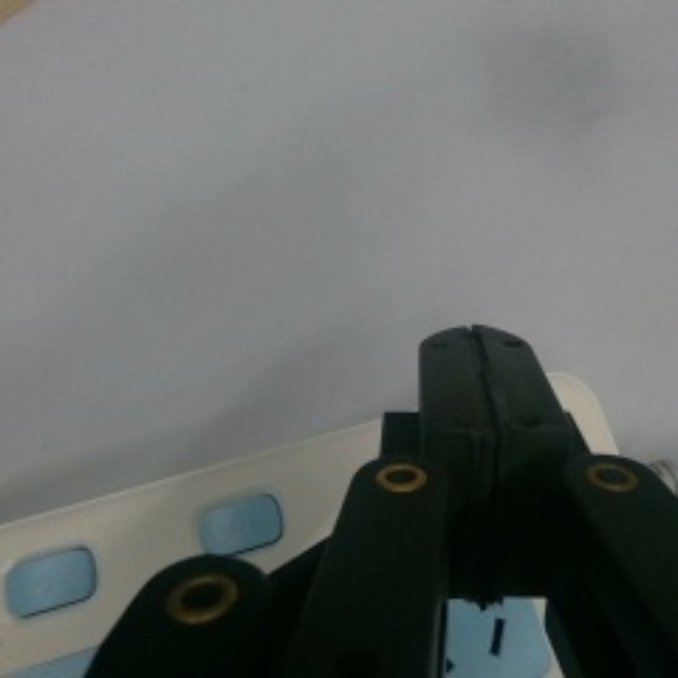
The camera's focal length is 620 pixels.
* **the blue button at pixel (238, 521) width across:** 1.1 cm.
* **the blue button at pixel (238, 521) length:** 1.8 cm.
* **the blue button at pixel (238, 521) distance from lens:** 13.9 cm.
